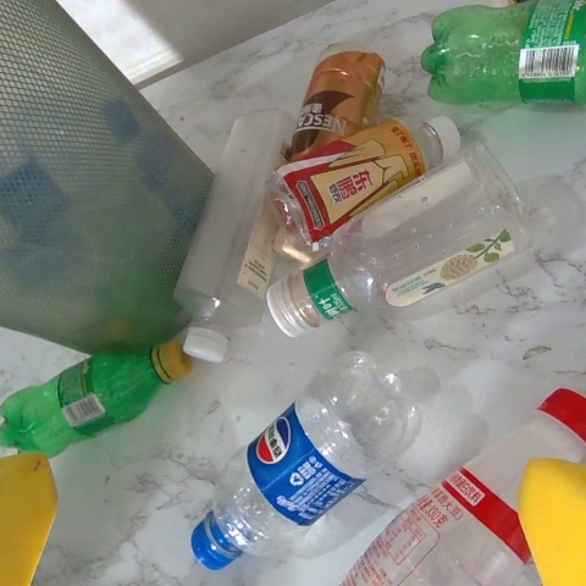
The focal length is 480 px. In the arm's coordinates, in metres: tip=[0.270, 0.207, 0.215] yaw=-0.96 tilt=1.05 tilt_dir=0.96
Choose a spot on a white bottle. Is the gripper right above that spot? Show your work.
White bottle: at (459, 536)
Spot straight below the gripper: (470, 532)
Error right in the picture ≈ -0.004 m
Error up in the picture ≈ -0.001 m
Picture right, in the arm's axes = (cos(yaw), sin(yaw)) = (cos(-0.96), sin(-0.96)) = (0.574, -0.819)
Picture up, in the arm's axes = (-sin(yaw), cos(yaw)) = (0.819, 0.574)
Move = error right × picture right + error up × picture up = -0.004 × (0.574, -0.819) + (-0.001) × (0.819, 0.574) = (-0.003, 0.003) m
Target = tip + move = (0.270, 0.207) + (-0.003, 0.003) = (0.267, 0.210) m
Length of the move = √((-0.003)² + 0.003²) = 0.004 m
Lined up (within 0.02 m)? 0.004 < 0.02, so yes
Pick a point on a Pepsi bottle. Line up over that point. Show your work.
Pepsi bottle: at (353, 421)
Spot straight below the gripper: (470, 532)
Error right in the picture ≈ -0.044 m
Error up in the picture ≈ 0.052 m
Picture right, in the arm's axes = (cos(yaw), sin(yaw)) = (cos(-0.96), sin(-0.96)) = (0.574, -0.819)
Picture up, in the arm's axes = (-sin(yaw), cos(yaw)) = (0.819, 0.574)
Move = error right × picture right + error up × picture up = -0.044 × (0.574, -0.819) + 0.052 × (0.819, 0.574) = (0.017, 0.066) m
Target = tip + move = (0.270, 0.207) + (0.017, 0.066) = (0.287, 0.273) m
Length of the move = √(0.017² + 0.066²) = 0.068 m
Lined up before moving (within 0.02 m)? 0.068 ≥ 0.02, so no
